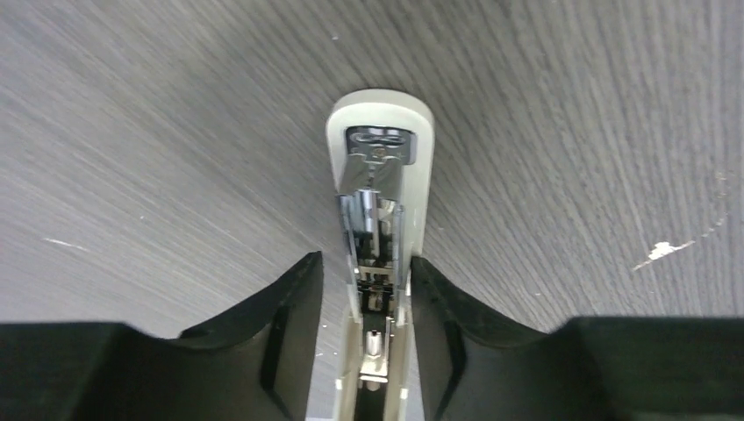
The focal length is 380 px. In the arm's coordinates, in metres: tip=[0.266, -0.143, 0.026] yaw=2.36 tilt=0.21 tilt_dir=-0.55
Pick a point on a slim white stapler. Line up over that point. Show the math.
Slim white stapler: pixel (379, 202)
Going straight down, the gripper lands at: (363, 258)
Error right in the picture ≈ 0.007 m
Error up in the picture ≈ 0.049 m
Picture right, in the arm's axes = (cos(yaw), sin(yaw)) = (cos(2.36), sin(2.36)) = (-0.710, 0.704)
Picture up, in the arm's axes = (-sin(yaw), cos(yaw)) = (-0.704, -0.710)
Move = error right × picture right + error up × picture up = 0.007 × (-0.710, 0.704) + 0.049 × (-0.704, -0.710) = (-0.039, -0.030) m
Goal = tip + move = (0.266, -0.143) + (-0.039, -0.030) = (0.227, -0.173) m
Length of the move = √((-0.039)² + (-0.030)²) = 0.049 m
Lined up before moving (within 0.02 m)? 0.049 ≥ 0.02, so no
